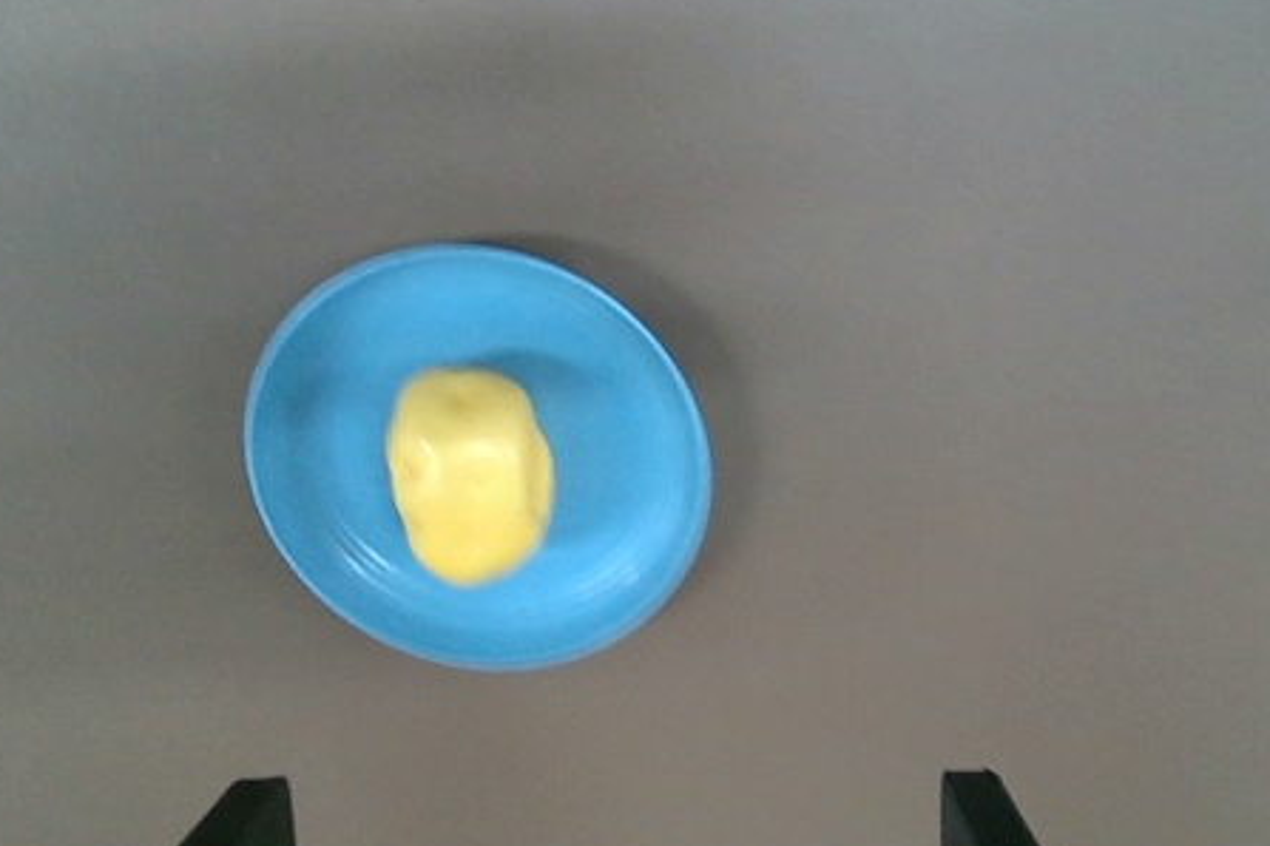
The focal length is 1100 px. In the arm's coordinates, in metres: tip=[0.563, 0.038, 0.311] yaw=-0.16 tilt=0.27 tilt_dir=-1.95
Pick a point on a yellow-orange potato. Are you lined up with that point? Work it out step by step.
Yellow-orange potato: pixel (470, 475)
Where the gripper would land: (702, 262)
Gap right in the image ≈ -0.089 m
Gap up in the image ≈ -0.072 m
Image right, in the arm's axes = (cos(yaw), sin(yaw)) = (cos(-0.16), sin(-0.16)) = (0.987, -0.159)
Image up, in the arm's axes = (-sin(yaw), cos(yaw)) = (0.159, 0.987)
Move = gap right × image right + gap up × image up = -0.089 × (0.987, -0.159) + (-0.072) × (0.159, 0.987) = (-0.099, -0.057) m
Target = tip + move = (0.563, 0.038) + (-0.099, -0.057) = (0.464, -0.019) m
Distance to move = √((-0.099)² + (-0.057)²) = 0.114 m
Lined up (within 0.02 m)? 0.114 ≥ 0.02, so no
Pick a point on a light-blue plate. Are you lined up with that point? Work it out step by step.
Light-blue plate: pixel (629, 475)
Where the gripper would land: (702, 262)
Gap right in the image ≈ -0.032 m
Gap up in the image ≈ -0.092 m
Image right, in the arm's axes = (cos(yaw), sin(yaw)) = (cos(-0.16), sin(-0.16)) = (0.987, -0.159)
Image up, in the arm's axes = (-sin(yaw), cos(yaw)) = (0.159, 0.987)
Move = gap right × image right + gap up × image up = -0.032 × (0.987, -0.159) + (-0.092) × (0.159, 0.987) = (-0.046, -0.086) m
Target = tip + move = (0.563, 0.038) + (-0.046, -0.086) = (0.517, -0.048) m
Distance to move = √((-0.046)² + (-0.086)²) = 0.098 m
Lined up (within 0.02 m)? 0.098 ≥ 0.02, so no
